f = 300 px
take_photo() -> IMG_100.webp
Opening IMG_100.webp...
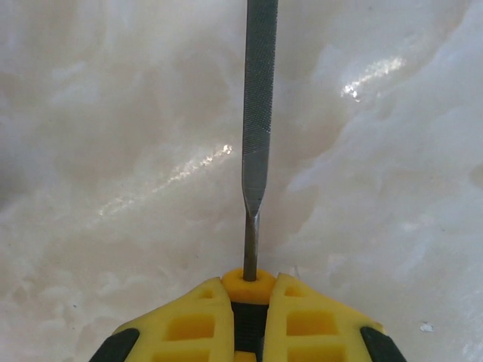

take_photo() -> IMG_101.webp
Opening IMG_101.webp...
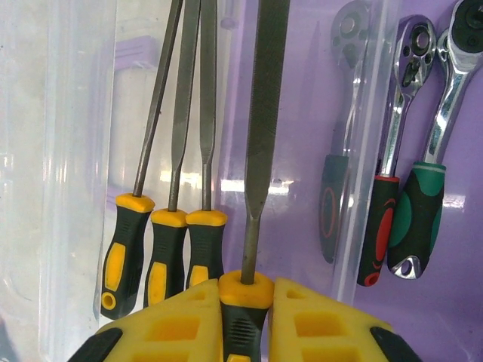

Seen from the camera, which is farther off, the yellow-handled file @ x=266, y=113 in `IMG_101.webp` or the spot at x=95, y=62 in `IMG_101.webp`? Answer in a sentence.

Between the yellow-handled file @ x=266, y=113 in `IMG_101.webp` and the spot at x=95, y=62 in `IMG_101.webp`, the object deeper in the scene is the spot at x=95, y=62 in `IMG_101.webp`.

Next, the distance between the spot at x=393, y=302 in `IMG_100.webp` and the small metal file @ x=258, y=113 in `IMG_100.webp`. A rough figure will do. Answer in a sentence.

The estimated distance from the small metal file @ x=258, y=113 in `IMG_100.webp` to the spot at x=393, y=302 in `IMG_100.webp` is 8 cm.

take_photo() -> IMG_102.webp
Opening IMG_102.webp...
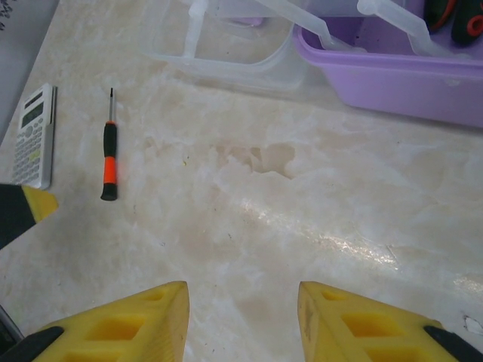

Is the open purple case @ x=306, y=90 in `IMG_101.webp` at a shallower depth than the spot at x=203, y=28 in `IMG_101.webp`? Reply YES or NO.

NO

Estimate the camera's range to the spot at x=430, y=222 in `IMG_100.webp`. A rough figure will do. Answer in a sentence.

The photo places the spot at x=430, y=222 in `IMG_100.webp` at a depth of 9 cm.

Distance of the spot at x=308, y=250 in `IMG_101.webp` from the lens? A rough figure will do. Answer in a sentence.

From the lens, the spot at x=308, y=250 in `IMG_101.webp` is about 19 cm away.

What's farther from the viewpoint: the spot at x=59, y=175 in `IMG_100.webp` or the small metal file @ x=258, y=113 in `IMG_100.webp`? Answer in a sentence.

Of the spot at x=59, y=175 in `IMG_100.webp` and the small metal file @ x=258, y=113 in `IMG_100.webp`, the one with the larger depth is the spot at x=59, y=175 in `IMG_100.webp`.

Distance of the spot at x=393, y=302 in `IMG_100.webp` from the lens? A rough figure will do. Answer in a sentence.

The range from the camera to the spot at x=393, y=302 in `IMG_100.webp` is 10 cm.

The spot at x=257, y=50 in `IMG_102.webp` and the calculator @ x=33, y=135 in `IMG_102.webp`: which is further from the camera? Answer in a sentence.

Of the spot at x=257, y=50 in `IMG_102.webp` and the calculator @ x=33, y=135 in `IMG_102.webp`, the more remote from the camera is the calculator @ x=33, y=135 in `IMG_102.webp`.

